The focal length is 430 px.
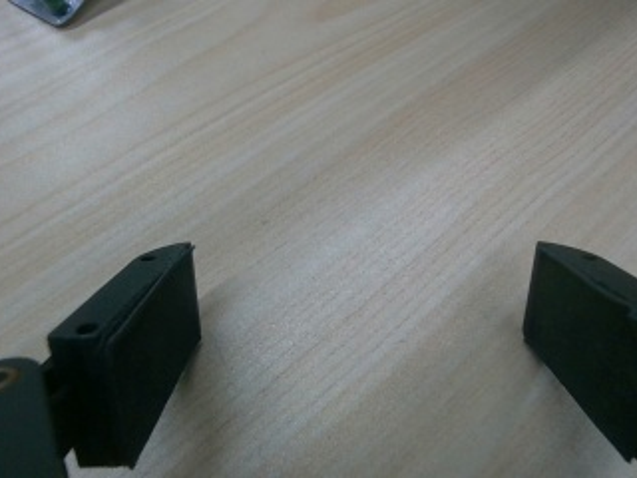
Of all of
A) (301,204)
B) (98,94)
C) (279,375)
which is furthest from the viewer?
(98,94)

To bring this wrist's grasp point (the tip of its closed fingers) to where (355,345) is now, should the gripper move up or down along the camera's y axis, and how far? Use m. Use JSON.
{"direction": "down", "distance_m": 0.018}

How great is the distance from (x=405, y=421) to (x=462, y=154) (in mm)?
79

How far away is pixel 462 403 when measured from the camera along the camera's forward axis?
0.10 meters

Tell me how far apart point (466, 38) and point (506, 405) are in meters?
0.13

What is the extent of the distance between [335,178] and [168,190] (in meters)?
0.05

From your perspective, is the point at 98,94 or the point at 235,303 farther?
the point at 98,94

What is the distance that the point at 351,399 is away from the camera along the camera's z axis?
97mm

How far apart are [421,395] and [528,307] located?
3.2 centimetres

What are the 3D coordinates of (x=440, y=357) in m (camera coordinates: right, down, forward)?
(0.029, 0.028, 0.101)

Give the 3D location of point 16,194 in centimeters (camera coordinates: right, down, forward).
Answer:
(-8.6, -1.3, 12.4)

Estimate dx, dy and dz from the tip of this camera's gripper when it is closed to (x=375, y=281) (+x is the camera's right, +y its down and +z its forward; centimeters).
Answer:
(0.2, 0.3, -0.3)

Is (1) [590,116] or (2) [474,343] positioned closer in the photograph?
(2) [474,343]

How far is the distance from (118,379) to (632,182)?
0.465ft

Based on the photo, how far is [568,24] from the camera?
0.16 m

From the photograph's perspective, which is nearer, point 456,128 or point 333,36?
point 456,128

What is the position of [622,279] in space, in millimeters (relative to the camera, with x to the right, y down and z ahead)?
(52, 7, 72)

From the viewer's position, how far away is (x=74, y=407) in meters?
0.06

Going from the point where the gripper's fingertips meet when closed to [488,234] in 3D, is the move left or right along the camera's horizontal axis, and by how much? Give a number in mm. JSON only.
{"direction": "right", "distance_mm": 34}

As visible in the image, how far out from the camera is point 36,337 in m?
0.10

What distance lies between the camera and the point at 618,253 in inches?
4.47

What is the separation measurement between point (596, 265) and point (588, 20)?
0.13m

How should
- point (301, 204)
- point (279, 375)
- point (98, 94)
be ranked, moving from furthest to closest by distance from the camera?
1. point (98, 94)
2. point (301, 204)
3. point (279, 375)

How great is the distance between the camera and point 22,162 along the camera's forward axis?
5.10 inches

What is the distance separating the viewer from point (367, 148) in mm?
131

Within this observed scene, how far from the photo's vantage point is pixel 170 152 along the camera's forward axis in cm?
13.1

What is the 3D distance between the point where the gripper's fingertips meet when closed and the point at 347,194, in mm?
23
